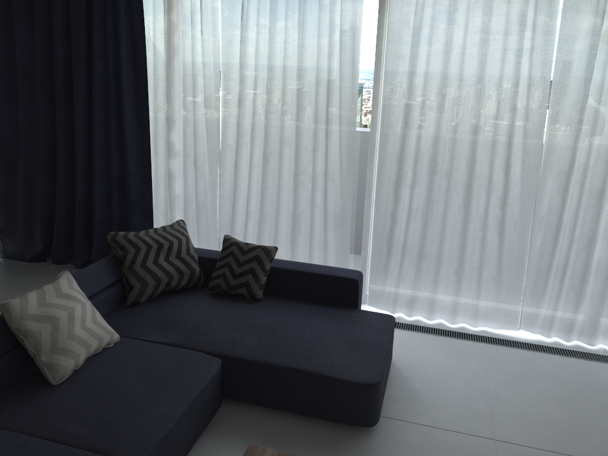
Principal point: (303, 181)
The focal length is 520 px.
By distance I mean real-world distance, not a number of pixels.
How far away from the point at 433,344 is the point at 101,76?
3333mm

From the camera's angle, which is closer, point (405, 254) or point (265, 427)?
point (265, 427)

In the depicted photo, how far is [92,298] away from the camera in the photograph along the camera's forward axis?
3.14 m

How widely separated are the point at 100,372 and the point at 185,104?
7.49 feet

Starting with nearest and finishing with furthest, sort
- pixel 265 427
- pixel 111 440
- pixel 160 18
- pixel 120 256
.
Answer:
pixel 111 440 < pixel 265 427 < pixel 120 256 < pixel 160 18

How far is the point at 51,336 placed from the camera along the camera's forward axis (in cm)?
252

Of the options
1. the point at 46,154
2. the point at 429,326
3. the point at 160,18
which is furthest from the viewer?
the point at 46,154

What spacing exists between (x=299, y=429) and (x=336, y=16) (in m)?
2.72

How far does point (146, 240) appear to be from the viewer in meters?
3.46

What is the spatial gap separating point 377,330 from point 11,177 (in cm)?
363

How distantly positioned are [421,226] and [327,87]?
1.24 m

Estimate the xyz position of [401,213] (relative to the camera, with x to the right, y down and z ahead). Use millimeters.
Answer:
(733, 242, 3937)

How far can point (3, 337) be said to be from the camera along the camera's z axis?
2.51 m

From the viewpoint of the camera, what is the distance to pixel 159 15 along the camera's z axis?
4206mm

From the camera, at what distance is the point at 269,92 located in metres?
4.02

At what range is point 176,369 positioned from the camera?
268 centimetres

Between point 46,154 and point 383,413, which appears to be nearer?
point 383,413

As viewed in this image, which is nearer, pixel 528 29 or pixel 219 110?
pixel 528 29

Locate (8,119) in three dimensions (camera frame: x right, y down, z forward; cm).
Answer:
(-263, -55, 467)

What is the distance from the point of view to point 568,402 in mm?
3062

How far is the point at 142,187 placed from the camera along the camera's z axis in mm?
4460

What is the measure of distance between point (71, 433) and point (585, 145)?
340cm

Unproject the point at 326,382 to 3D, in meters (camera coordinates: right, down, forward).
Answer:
(0.12, 1.04, 2.72)
